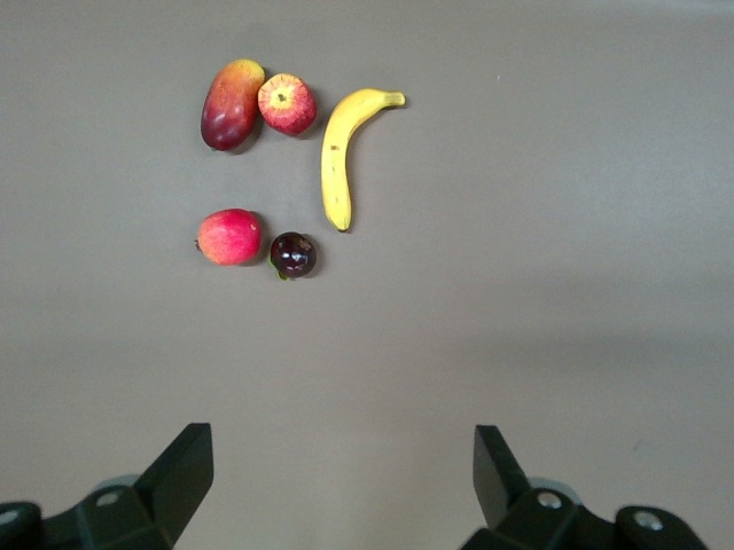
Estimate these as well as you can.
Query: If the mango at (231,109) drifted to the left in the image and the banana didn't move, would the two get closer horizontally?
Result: no
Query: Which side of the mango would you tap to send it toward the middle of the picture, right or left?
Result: left
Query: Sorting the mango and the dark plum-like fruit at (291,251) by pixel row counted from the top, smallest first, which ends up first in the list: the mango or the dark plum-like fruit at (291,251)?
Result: the mango
